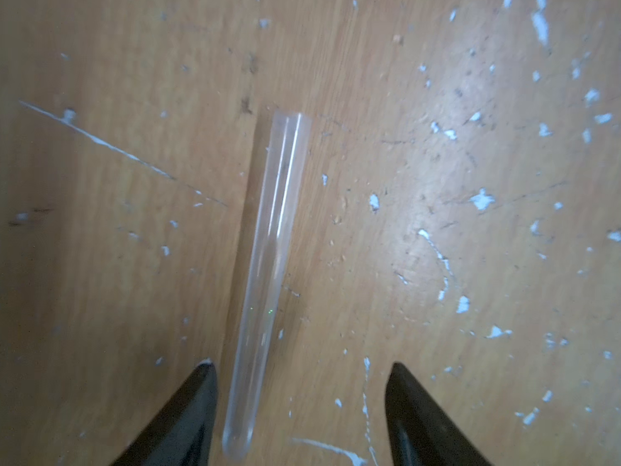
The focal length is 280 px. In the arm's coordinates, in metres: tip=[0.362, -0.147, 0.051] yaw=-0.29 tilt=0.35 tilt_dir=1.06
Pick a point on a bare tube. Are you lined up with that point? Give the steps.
Bare tube: at (291, 128)
Where the gripper would land: (290, 323)
Gap right in the picture: about 0.001 m
Gap up in the picture: about 0.083 m
Picture right, in the arm's axes = (cos(yaw), sin(yaw)) = (cos(-0.29), sin(-0.29)) = (0.958, -0.286)
Picture up, in the arm's axes = (-sin(yaw), cos(yaw)) = (0.286, 0.958)
Move = gap right * picture right + gap up * picture up = 0.001 * (0.958, -0.286) + 0.083 * (0.286, 0.958) = (0.025, 0.079) m
Target = tip + move = (0.362, -0.147) + (0.025, 0.079) = (0.387, -0.068) m
Length of the move = sqrt(0.025^2 + 0.079^2) = 0.083 m
Lined up (within 0.02 m)? 0.083 >= 0.02, so no
